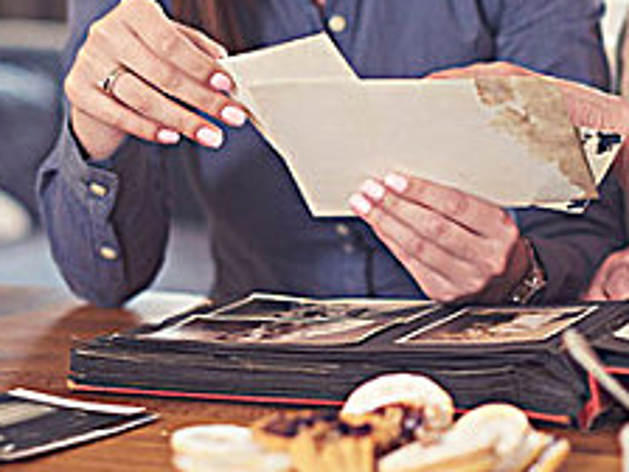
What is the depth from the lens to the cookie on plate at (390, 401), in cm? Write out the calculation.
Edges: (347, 396), (454, 420)
Real size across the line of sight ≈ 6.5 cm
Apparent size = √((454 − 347)² + (420 − 396)²) = 110 px
Focal length ≈ 1530 px
Distance = focal length × real size / apparent size = 1530 × 6.5 / 110 = 90.4 cm
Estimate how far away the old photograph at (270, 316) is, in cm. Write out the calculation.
Edges: (142, 336), (433, 305)
Real size across the line of sight ≈ 22.9 cm
Apparent size = √((433 − 142)² + (336 − 305)²) = 293 px
Distance = focal length × real size / apparent size = 1530 × 22.9 / 293 = 119.6 cm
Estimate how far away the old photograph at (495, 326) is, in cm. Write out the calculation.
Edges: (396, 342), (596, 307)
Real size across the line of sight ≈ 15.0 cm
Apparent size = √((596 − 396)² + (342 − 307)²) = 203 px
Distance = focal length × real size / apparent size = 1530 × 15.0 / 203 = 113.1 cm
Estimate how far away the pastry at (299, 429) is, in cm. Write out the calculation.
Edges: (257, 439), (334, 417)
Real size across the line of sight ≈ 4.3 cm
Apparent size = √((334 − 257)² + (439 − 417)²) = 80 px
Distance = focal length × real size / apparent size = 1530 × 4.3 / 80 = 82.2 cm
